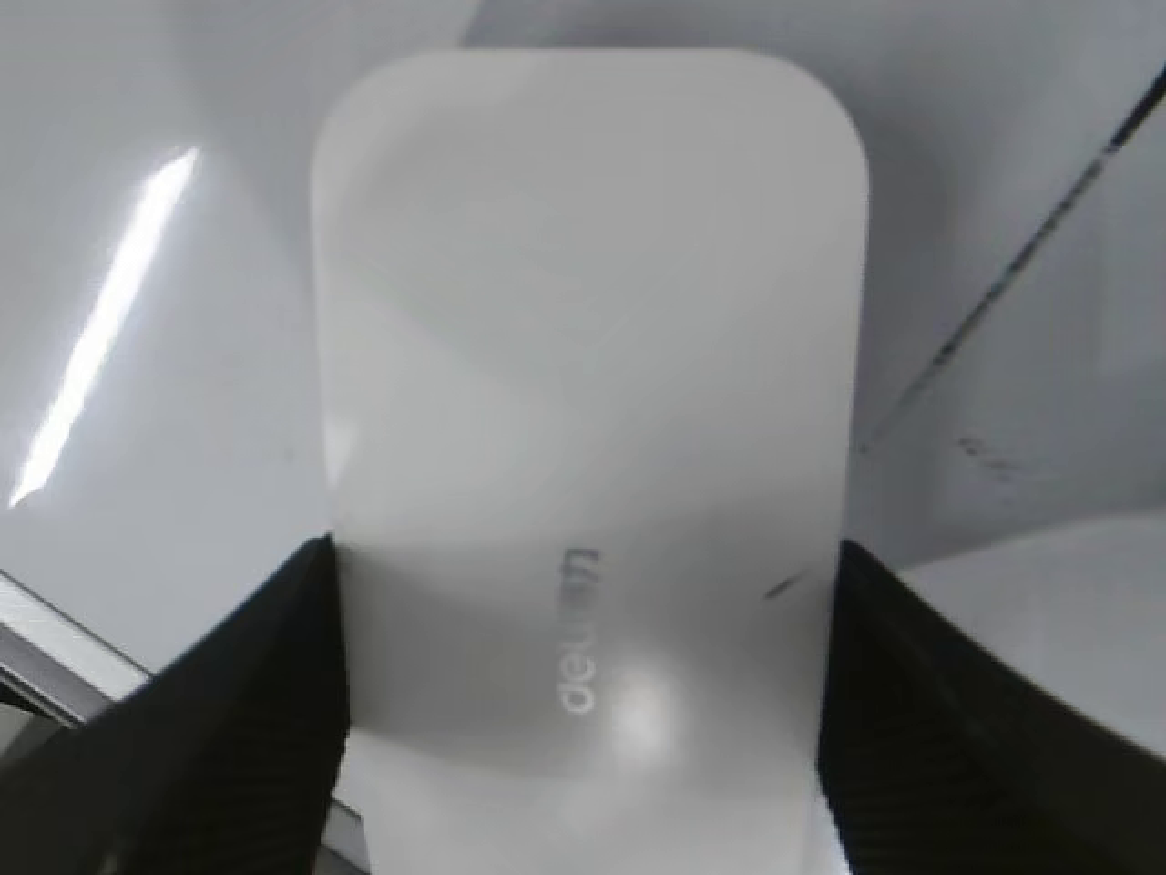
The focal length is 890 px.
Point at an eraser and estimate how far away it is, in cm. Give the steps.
Location: (583, 403)
Edge pixels: (327, 463), (846, 463)
Apparent size = 846 - 327 = 519 px
Real size: about 5.9 cm
Depth = focal length * real size / apparent size = 890 * 5.9 / 519 = 10.1 cm
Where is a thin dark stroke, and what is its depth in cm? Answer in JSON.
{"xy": [1041, 237], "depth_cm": 12.5}
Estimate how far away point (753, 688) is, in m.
0.11
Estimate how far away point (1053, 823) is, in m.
0.06
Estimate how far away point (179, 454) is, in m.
0.18
